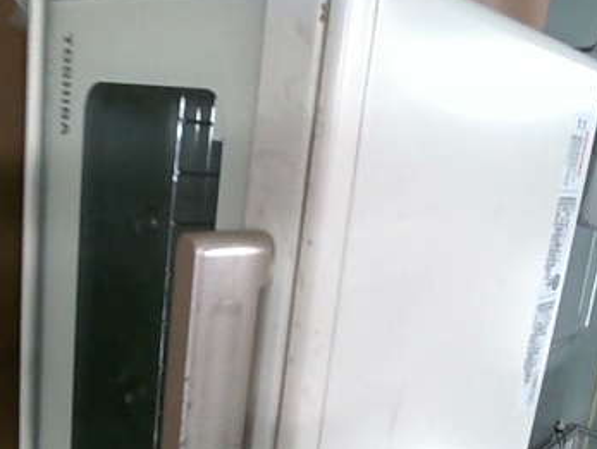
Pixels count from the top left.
What depth would a depth sensor at the camera report for the spot at (460, 401)? In millimetres, please. Roughly is fine. Don't use digits.
=> two hundred seventy-five millimetres
What depth would a depth sensor at the camera report for the spot at (375, 363)? In millimetres, please. Roughly is fine. Don't use digits.
=> two hundred twenty-two millimetres
What depth would a depth sensor at the camera report for the spot at (510, 381)? In millimetres, please. Roughly is fine. Don't use digits.
=> three hundred ten millimetres
What depth would a depth sensor at the camera report for the spot at (298, 448)? In millimetres, please. Roughly is fine. Don't use digits.
=> two hundred millimetres
What depth would a depth sensor at the camera report for the spot at (320, 301)? In millimetres, please. Roughly is fine. Don't use digits.
=> one hundred ninety-six millimetres
What depth would a depth sensor at the camera report for the spot at (491, 117)? In millimetres, please. Roughly is fine. Don't use digits.
=> two hundred forty-six millimetres
What distance is the spot at (209, 329) from the camera at? In millimetres, please. Roughly is fine. Don't use digits.
=> one hundred ninety millimetres
Kindly provide the distance between the spot at (510, 381) and the spot at (375, 363). In millimetres, please. Roughly is fine. Don't use digits.
=> one hundred nineteen millimetres
